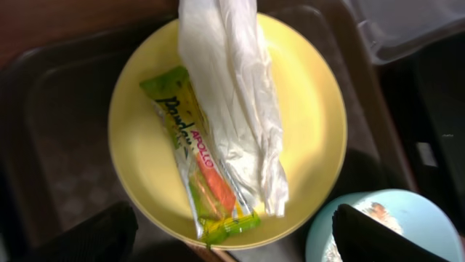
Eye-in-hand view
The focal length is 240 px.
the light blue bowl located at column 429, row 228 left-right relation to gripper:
right
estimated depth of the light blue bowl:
19.4 centimeters
